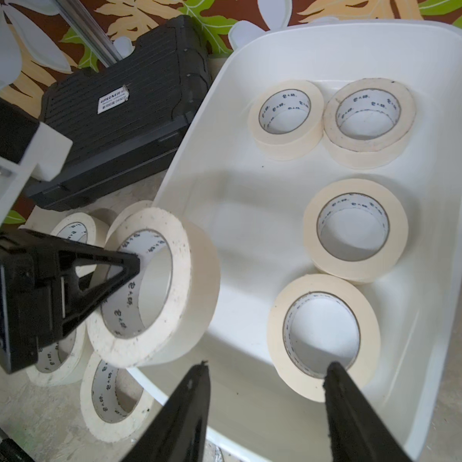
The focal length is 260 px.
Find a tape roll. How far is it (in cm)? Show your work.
Position in the image: (371, 109)
Edges: (369, 78), (369, 168)
Apparent span = 168 − 78 = 90 px
Real span ≈ 12.2 cm
Depth = focal length × real span ÷ apparent span = 260 × 12.2 ÷ 90 = 35.2 cm
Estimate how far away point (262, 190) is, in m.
0.395
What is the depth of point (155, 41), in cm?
49.1
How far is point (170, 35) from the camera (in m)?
0.483
